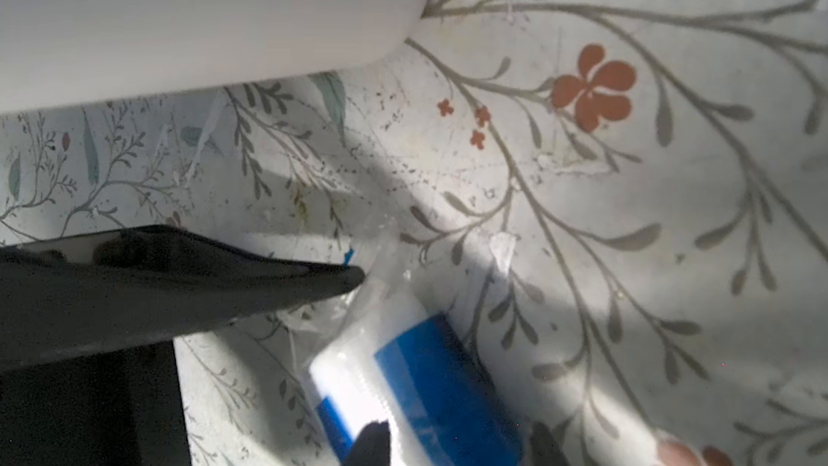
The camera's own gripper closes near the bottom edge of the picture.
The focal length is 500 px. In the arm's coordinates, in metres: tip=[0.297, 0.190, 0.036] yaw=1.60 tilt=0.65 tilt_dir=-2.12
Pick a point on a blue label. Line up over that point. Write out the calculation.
Blue label: at (438, 394)
Going straight down, the gripper lands at: (480, 416)
Error right in the picture: about -0.009 m
Error up in the picture: about 0.003 m
Picture right, in the arm's axes = (cos(yaw), sin(yaw)) = (cos(1.60), sin(1.60)) = (-0.029, 1.000)
Picture up, in the arm's axes = (-sin(yaw), cos(yaw)) = (-1.000, -0.029)
Move = error right * picture right + error up * picture up = -0.009 * (-0.029, 1.000) + 0.003 * (-1.000, -0.029) = (-0.003, -0.009) m
Goal = tip + move = (0.297, 0.190) + (-0.003, -0.009) = (0.294, 0.181) m
Distance to move = sqrt((-0.003)^2 + (-0.009)^2) = 0.009 m
Lined up already (within 0.02 m)? 0.009 < 0.02, so yes
